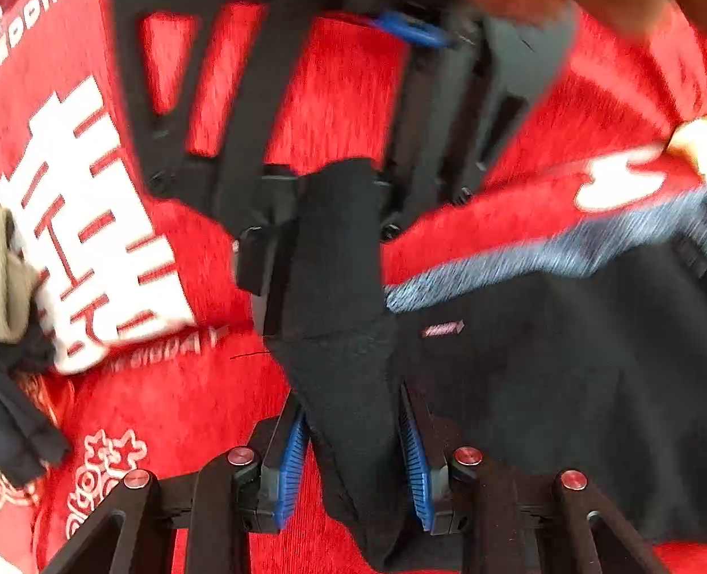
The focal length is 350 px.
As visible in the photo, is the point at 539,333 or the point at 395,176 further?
the point at 539,333

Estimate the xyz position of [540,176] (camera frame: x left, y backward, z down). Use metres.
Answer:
(-0.166, -0.269, -0.100)

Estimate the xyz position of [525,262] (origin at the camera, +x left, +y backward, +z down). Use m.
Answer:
(-0.116, -0.216, -0.017)

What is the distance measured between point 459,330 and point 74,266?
455mm

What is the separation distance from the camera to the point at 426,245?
0.298 m

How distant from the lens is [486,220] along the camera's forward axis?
279 mm

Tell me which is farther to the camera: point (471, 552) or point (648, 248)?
point (648, 248)

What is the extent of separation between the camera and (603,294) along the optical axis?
179 millimetres

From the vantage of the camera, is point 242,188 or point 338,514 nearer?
point 242,188

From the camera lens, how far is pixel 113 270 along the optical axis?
344 mm

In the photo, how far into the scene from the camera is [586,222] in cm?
20.7

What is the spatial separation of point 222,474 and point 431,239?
0.262 meters

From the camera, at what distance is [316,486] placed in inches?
8.64

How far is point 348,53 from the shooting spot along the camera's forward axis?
0.237m

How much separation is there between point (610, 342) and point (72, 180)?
53.3cm

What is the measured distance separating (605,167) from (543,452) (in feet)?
0.858

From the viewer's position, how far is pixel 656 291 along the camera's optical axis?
158mm

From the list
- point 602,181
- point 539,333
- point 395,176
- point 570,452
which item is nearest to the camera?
point 395,176

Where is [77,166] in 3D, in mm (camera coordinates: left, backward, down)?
(324, -298, -144)

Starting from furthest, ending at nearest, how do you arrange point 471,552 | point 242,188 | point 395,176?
point 395,176 > point 242,188 > point 471,552

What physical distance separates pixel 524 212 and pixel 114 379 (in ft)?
1.794

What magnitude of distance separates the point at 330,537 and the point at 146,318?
303 millimetres

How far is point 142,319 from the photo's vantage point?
350 mm
